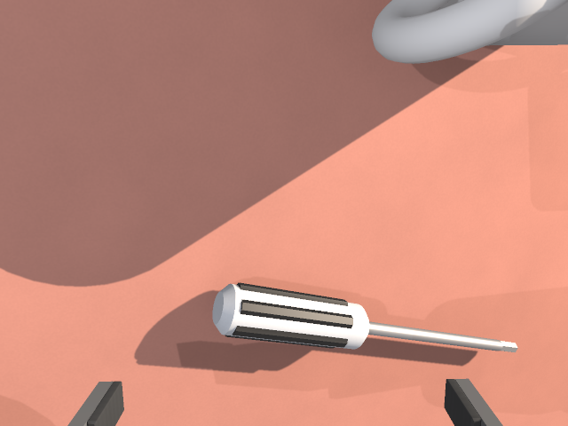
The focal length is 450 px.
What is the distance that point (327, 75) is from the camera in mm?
143

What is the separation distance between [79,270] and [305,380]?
98 mm

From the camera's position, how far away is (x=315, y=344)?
159mm

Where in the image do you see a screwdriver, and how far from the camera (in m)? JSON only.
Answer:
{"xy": [317, 320], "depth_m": 0.152}

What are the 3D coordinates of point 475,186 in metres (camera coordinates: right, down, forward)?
(0.076, -0.010, 0.177)

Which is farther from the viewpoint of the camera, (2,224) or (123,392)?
(123,392)

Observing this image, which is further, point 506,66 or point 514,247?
point 514,247

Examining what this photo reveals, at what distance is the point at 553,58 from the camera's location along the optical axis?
16.9 centimetres

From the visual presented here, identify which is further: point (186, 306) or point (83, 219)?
point (186, 306)

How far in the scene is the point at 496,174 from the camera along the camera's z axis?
179 millimetres

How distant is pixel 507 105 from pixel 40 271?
0.171 meters

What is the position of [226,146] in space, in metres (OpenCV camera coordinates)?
(-0.018, -0.021, 0.140)

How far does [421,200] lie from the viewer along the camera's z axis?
171mm

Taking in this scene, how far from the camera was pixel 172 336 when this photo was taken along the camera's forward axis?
0.512 ft

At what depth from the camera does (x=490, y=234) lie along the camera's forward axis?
7.42 inches

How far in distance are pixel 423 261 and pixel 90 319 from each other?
125 mm

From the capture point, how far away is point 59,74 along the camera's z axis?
0.390ft

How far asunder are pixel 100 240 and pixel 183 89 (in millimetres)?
52
